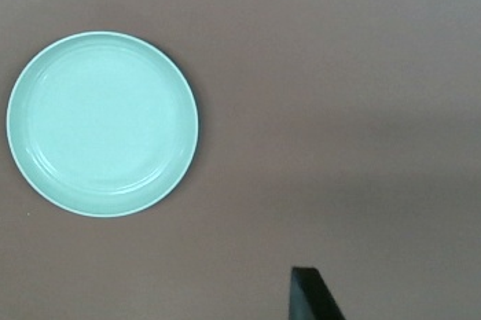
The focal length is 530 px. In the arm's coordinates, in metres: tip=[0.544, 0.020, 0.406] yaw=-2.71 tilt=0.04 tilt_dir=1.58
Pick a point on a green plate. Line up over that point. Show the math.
Green plate: pixel (103, 124)
Going straight down, the gripper lands at: (165, 85)
Offset right in the picture: about -0.068 m
Offset up in the picture: about -0.042 m
Picture right, in the arm's axes = (cos(yaw), sin(yaw)) = (cos(-2.71), sin(-2.71)) = (-0.908, -0.418)
Picture up, in the arm's axes = (-sin(yaw), cos(yaw)) = (0.418, -0.908)
Move = offset right * picture right + offset up * picture up = -0.068 * (-0.908, -0.418) + (-0.042) * (0.418, -0.908) = (0.044, 0.067) m
New position = tip + move = (0.544, 0.020) + (0.044, 0.067) = (0.588, 0.087) m
Distance to move = sqrt(0.044^2 + 0.067^2) = 0.080 m
Lined up before moving (within 0.02 m)? 0.080 >= 0.02, so no
